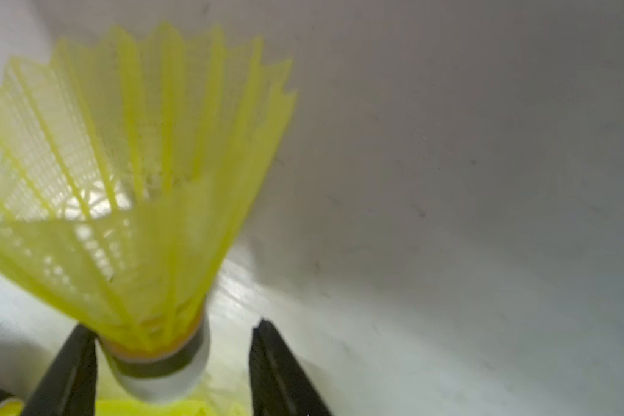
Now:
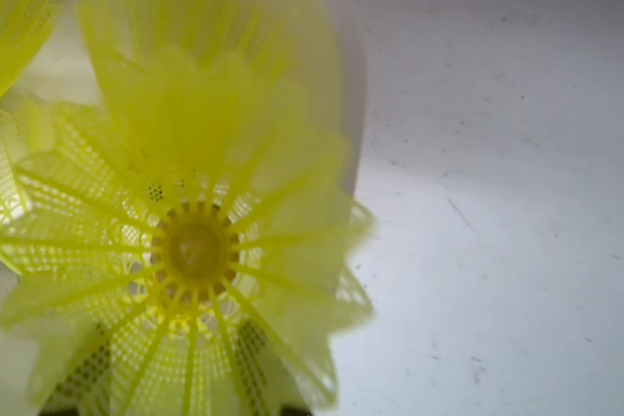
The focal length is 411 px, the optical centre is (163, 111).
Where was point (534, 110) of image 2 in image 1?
out of view
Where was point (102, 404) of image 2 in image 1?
moved
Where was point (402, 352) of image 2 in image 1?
out of view
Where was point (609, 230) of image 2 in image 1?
out of view
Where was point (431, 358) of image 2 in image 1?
out of view
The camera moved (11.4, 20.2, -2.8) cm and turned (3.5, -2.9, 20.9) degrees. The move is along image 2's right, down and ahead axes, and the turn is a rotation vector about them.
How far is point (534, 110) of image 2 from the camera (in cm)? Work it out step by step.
In image 1: out of view, so can't triangulate
Depth by eye ≈ 14.3 cm
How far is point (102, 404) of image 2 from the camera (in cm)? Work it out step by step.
In image 1: it moved, so can't triangulate
Depth by eye ≈ 7.1 cm
